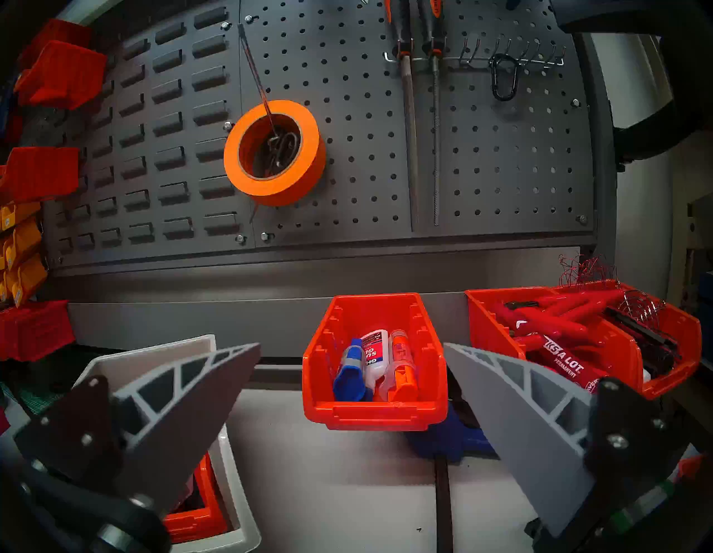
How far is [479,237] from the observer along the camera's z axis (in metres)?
0.336

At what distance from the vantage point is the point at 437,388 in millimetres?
187

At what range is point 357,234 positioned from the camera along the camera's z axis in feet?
1.151

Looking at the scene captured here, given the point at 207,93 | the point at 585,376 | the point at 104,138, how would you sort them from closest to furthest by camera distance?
the point at 585,376, the point at 207,93, the point at 104,138

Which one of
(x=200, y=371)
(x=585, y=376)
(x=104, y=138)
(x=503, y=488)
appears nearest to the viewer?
(x=200, y=371)

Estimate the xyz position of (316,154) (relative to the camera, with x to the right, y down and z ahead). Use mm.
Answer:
(-38, -128, 282)

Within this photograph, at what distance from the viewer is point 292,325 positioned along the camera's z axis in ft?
1.159

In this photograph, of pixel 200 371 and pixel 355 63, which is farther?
pixel 355 63

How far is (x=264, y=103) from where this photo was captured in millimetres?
273

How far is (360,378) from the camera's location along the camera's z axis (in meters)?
0.217

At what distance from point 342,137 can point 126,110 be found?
35.1 cm

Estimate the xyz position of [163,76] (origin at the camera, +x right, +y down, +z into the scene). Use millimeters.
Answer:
(-278, -292, 331)

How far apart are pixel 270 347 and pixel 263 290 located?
0.517 ft

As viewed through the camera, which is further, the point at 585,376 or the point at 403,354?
the point at 403,354

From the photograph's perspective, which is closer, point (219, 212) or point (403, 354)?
point (403, 354)

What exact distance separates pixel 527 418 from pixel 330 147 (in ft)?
1.118

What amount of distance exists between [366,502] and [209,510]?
139 mm

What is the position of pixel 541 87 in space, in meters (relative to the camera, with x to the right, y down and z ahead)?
(0.239, -0.234, 0.285)

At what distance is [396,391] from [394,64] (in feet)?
1.186

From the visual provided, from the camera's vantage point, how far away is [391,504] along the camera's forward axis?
221 millimetres

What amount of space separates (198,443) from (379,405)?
14.7 centimetres

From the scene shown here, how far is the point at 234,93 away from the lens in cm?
32.9

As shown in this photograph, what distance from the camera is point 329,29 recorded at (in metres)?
0.300
